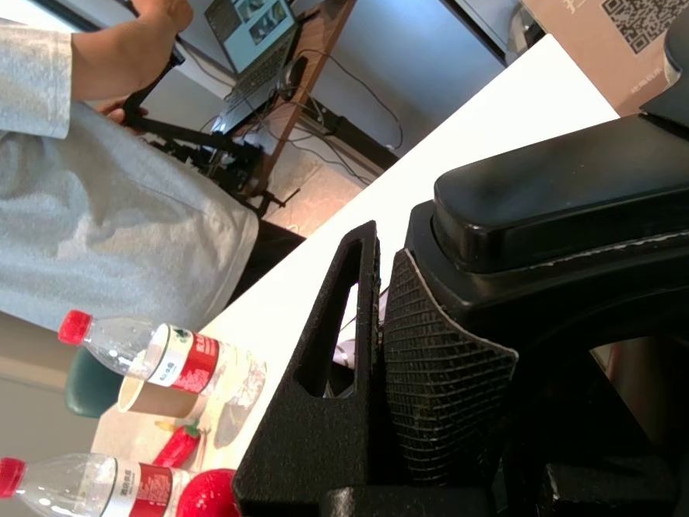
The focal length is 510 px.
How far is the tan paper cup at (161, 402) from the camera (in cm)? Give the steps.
True size: about 10.1 cm
Edges: (119, 392), (194, 411)
Apparent size = sqrt((194 - 119)^2 + (411 - 392)^2) = 77 px
Distance from the camera = focal length * true size / apparent size = 510 * 10.1 / 77 = 66.9 cm
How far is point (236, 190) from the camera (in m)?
1.117
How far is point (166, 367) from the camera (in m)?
0.520
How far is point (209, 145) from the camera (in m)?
1.112
